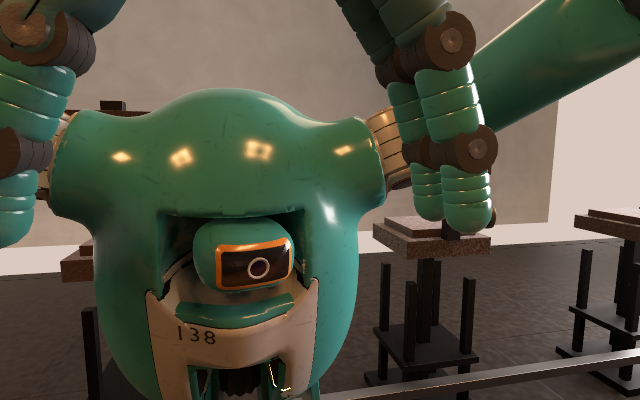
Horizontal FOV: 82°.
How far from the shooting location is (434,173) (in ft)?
0.47

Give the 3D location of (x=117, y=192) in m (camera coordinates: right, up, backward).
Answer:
(-0.225, 0.008, -0.408)

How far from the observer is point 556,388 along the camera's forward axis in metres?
1.78

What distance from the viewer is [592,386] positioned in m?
1.79

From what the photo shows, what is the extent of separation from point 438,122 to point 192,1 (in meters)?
5.06

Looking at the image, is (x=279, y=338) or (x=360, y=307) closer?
(x=279, y=338)

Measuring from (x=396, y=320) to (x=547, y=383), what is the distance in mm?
905

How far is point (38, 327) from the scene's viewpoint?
2.36 meters

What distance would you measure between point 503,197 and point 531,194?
50.5cm

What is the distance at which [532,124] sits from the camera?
5585 millimetres

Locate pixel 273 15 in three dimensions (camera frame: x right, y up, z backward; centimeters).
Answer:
(-57.7, 229.0, -455.6)

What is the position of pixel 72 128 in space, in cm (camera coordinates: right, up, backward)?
(-27.5, 7.9, -40.8)

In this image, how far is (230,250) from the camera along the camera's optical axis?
37.2cm

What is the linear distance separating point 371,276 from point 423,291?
1772mm

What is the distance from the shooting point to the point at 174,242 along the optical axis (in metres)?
0.44

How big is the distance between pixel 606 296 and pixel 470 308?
85.60 inches

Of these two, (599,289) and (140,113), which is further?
(599,289)

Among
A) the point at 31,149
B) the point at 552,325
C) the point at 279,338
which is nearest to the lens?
the point at 31,149

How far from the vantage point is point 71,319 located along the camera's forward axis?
8.123ft

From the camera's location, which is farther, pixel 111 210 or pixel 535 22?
pixel 111 210

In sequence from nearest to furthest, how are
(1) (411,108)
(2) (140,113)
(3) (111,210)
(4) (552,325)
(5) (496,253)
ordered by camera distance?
(1) (411,108) < (3) (111,210) < (2) (140,113) < (4) (552,325) < (5) (496,253)

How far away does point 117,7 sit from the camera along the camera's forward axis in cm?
10.8

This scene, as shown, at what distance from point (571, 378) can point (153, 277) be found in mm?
2210
